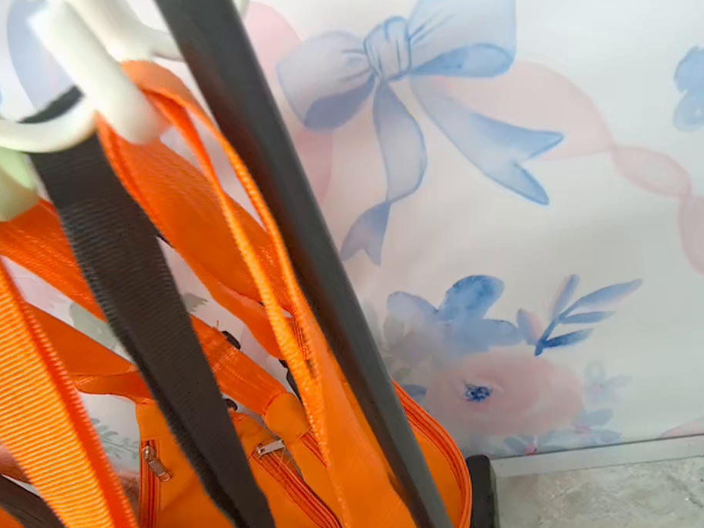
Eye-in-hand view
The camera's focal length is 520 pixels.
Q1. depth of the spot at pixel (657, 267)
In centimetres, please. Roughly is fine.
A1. About 37 centimeters from the camera.

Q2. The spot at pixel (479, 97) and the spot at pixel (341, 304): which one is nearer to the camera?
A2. The spot at pixel (341, 304).

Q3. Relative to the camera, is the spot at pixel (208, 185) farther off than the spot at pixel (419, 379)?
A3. No

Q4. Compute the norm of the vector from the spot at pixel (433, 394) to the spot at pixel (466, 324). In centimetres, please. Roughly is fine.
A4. My estimate is 9 centimeters.

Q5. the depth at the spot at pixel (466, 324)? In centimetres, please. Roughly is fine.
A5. The camera is 43 centimeters from the spot at pixel (466, 324).

